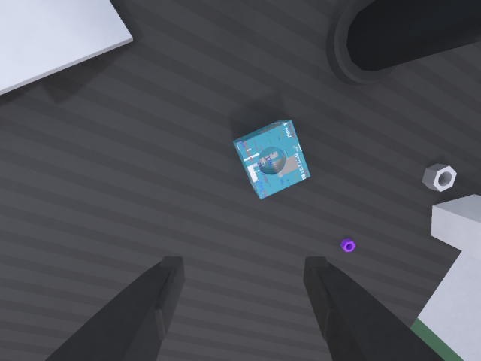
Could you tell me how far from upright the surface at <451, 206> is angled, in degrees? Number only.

0

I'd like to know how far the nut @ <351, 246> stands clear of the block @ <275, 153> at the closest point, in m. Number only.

0.13

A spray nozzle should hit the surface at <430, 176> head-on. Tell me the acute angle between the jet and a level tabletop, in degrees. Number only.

0

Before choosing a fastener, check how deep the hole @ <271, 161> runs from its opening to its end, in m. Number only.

0.01

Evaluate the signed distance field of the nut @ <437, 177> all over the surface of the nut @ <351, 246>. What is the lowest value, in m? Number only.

0.13

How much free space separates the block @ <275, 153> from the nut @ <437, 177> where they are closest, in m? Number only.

0.19

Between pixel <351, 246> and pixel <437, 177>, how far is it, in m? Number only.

0.15

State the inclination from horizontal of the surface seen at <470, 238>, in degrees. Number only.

90

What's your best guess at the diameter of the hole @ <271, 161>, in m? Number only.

0.03

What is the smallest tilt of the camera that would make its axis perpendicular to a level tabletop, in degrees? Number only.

17

